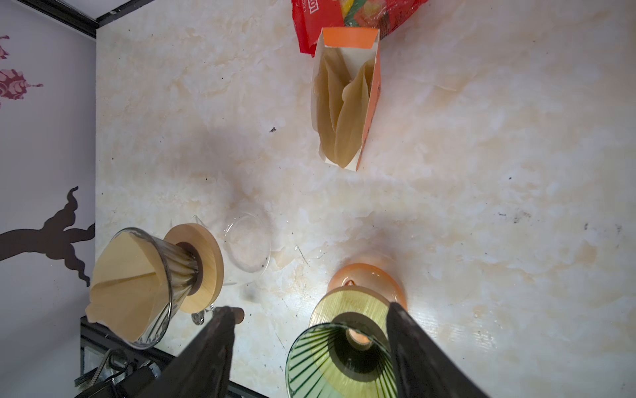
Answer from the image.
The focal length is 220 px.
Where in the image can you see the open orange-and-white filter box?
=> 347,99
